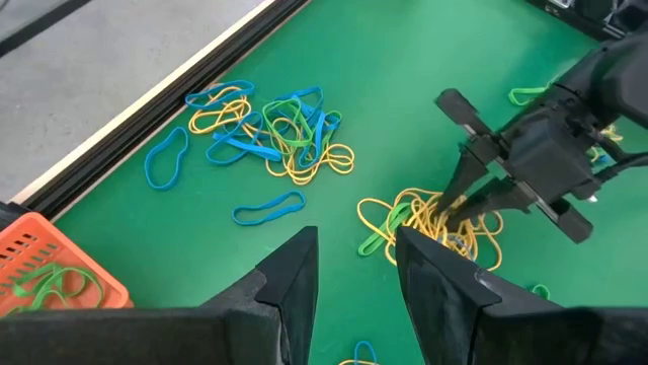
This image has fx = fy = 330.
The z-distance from the camera to the orange basket near 51,274 is 28.8 centimetres.
In camera coordinates, pixel 70,67 has a depth of 134.7 centimetres.
Along the camera's viewing axis, pixel 521,293 is 6.2 centimetres out.
Of pixel 424,316 and pixel 103,48, the more remote from the camera is pixel 103,48.
